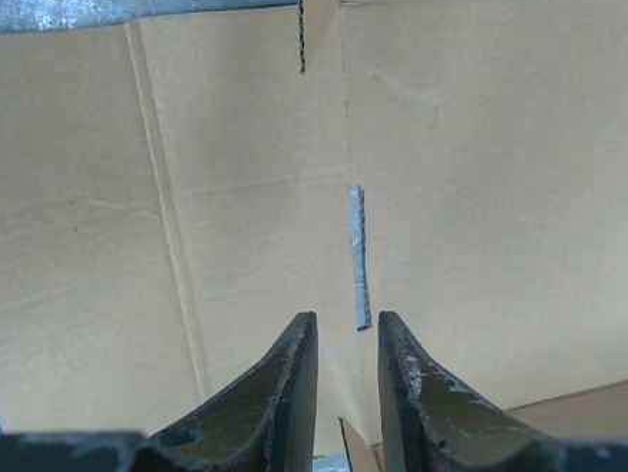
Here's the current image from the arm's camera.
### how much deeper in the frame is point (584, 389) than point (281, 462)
Approx. 18.6 centimetres.

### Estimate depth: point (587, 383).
Approx. 26.2 centimetres.

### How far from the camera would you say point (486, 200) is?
Approx. 21.3 centimetres.

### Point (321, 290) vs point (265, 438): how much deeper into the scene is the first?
Approx. 13.9 centimetres.

